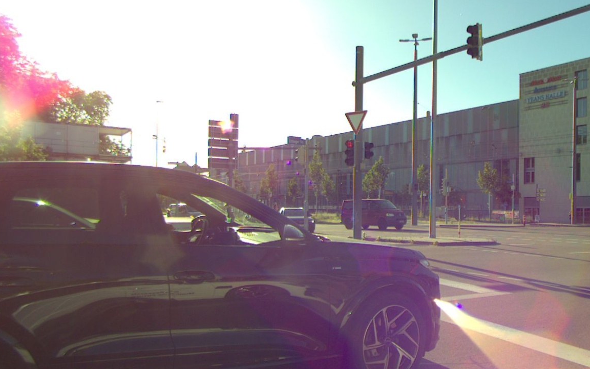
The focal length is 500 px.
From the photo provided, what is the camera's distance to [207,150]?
3307cm

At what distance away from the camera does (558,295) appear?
25.0 feet

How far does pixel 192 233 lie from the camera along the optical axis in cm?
445

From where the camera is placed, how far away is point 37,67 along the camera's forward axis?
53.4 metres

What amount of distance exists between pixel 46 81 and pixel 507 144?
2390 inches

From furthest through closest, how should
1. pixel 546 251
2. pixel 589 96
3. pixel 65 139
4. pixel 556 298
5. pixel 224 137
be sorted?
pixel 589 96
pixel 65 139
pixel 224 137
pixel 546 251
pixel 556 298

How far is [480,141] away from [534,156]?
10102 mm

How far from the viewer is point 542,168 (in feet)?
224

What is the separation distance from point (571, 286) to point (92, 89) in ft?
225

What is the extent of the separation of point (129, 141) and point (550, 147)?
54124mm

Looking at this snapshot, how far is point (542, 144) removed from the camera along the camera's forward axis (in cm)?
6840

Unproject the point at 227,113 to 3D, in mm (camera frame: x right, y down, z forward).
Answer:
(-4362, -4509, 33800)

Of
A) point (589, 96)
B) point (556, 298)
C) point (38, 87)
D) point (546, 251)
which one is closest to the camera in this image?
point (556, 298)

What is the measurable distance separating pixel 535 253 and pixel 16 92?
51.1 m

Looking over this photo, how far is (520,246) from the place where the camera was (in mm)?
15428

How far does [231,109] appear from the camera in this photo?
111 feet

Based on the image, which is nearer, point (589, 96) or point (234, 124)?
point (234, 124)

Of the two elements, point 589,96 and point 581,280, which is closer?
point 581,280

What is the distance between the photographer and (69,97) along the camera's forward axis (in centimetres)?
7060

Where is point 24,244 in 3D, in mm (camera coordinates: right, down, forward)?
(-1461, 317, 2856)

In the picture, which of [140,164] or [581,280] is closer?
[140,164]

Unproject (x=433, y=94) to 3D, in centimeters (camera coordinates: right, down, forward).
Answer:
(545, -341, 1956)

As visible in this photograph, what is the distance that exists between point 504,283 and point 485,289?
0.74 m
